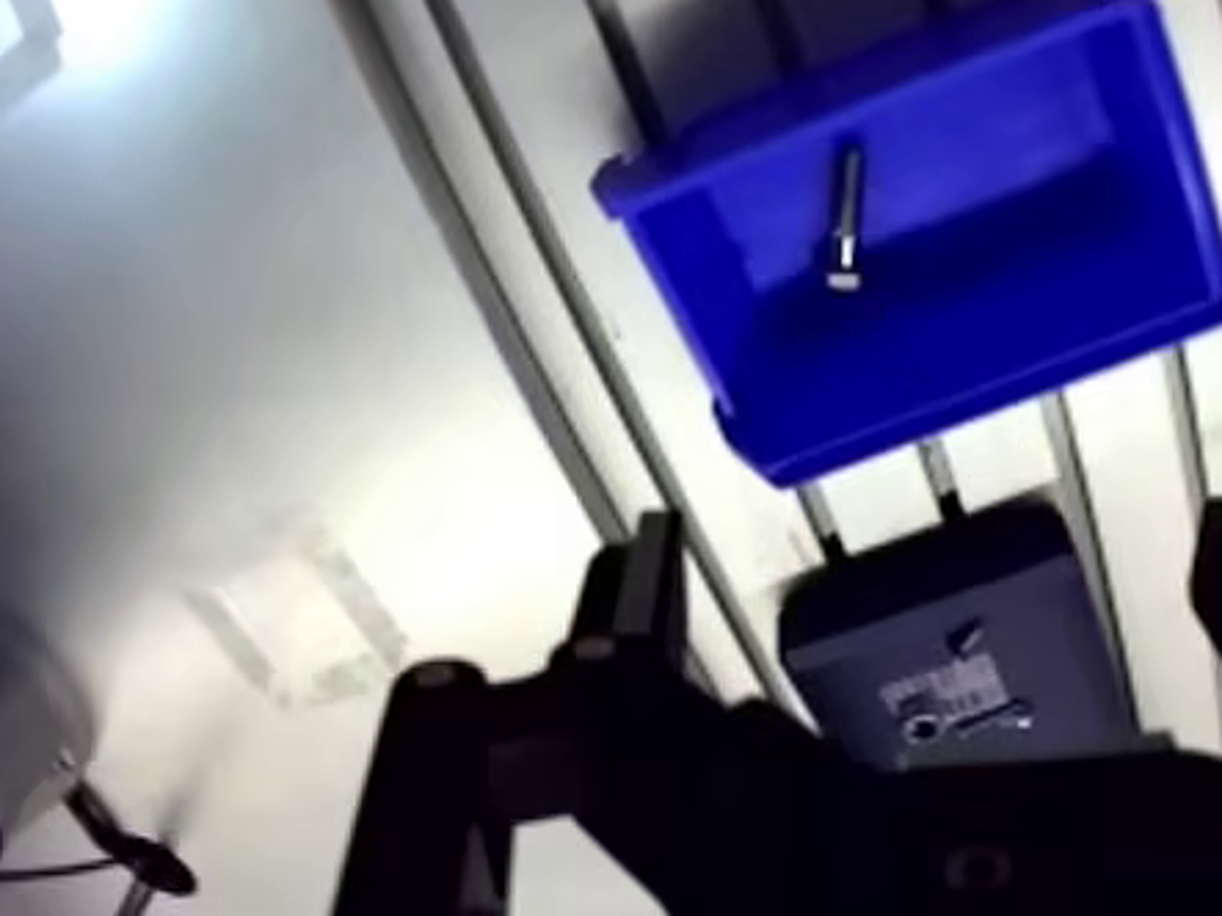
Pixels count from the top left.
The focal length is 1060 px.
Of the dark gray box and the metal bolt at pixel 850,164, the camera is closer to the metal bolt.
